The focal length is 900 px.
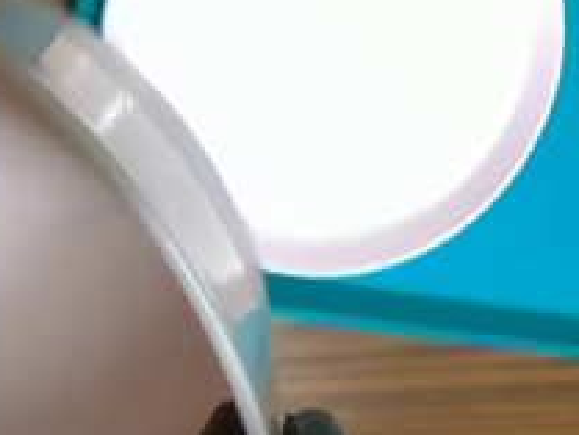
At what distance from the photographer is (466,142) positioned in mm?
388

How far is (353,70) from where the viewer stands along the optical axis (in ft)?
1.21

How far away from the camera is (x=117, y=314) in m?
0.12

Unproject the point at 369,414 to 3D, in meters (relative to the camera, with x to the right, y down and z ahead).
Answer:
(0.037, 0.091, 0.434)

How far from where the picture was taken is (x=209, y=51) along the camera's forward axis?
35.2 centimetres

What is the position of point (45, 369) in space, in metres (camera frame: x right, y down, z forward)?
(-0.034, 0.021, 0.126)

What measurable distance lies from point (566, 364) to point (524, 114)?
0.14 metres

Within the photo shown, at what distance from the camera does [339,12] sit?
1.182 feet

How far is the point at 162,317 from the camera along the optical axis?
4.57 inches

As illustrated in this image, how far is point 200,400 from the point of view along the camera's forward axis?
118 mm

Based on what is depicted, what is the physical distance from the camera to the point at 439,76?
0.38 meters

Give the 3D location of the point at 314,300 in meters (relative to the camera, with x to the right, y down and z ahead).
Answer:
(0.010, 0.035, 0.396)

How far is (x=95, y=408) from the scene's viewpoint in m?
0.12
